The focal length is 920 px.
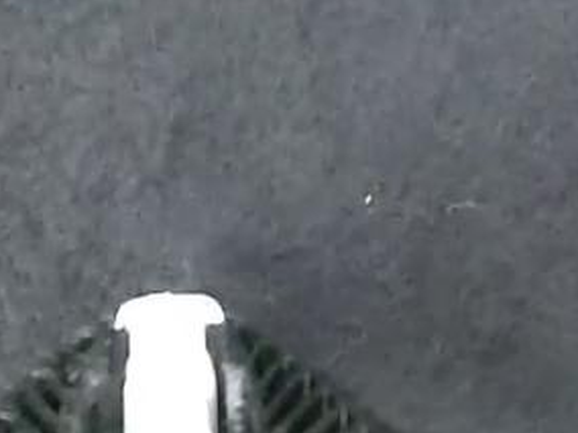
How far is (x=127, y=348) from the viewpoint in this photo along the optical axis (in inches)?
4.74

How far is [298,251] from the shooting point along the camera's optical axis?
14.4 centimetres

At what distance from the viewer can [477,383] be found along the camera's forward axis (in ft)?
0.500

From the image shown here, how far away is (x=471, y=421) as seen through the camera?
0.504 feet

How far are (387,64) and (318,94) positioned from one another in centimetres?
1.1

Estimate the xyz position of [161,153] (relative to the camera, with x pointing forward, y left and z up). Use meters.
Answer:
(0.139, 0.019, 0.010)

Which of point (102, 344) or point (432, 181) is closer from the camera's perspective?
point (102, 344)

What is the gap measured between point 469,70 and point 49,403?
7.7 cm

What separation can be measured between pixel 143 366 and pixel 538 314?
2.62 inches

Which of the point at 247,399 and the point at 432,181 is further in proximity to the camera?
the point at 432,181

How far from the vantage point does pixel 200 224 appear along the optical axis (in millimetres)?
142

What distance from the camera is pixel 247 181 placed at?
141mm

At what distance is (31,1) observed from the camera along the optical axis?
5.20 inches

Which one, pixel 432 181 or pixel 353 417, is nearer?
pixel 353 417

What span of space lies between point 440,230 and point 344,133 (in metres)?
0.022

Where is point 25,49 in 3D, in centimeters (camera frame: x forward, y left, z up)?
(13.4, 3.9, 2.4)

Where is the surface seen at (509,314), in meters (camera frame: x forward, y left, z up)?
(0.150, -0.035, -0.016)

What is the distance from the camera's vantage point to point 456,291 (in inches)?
5.83

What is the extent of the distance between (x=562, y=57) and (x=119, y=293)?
7.6cm

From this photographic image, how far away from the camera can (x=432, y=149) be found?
0.142 m

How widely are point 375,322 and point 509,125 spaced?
37mm
